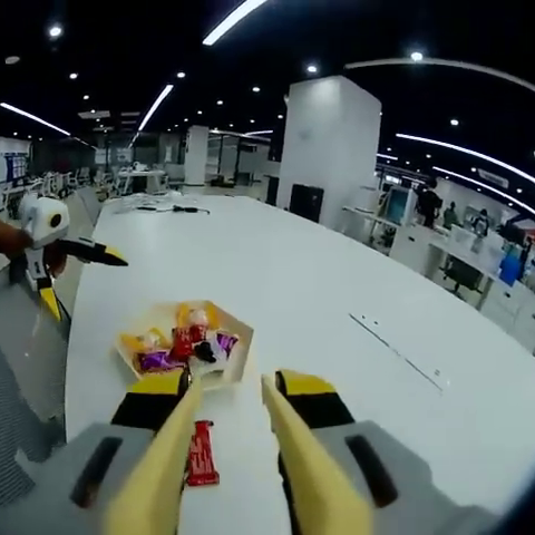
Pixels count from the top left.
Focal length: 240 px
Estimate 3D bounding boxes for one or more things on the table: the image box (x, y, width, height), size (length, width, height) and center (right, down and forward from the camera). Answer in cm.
red candy bar: [171, 328, 22, 34]; [6.6, 2.9, 3.6]; [-12.8, 12.4, 32.9] cm

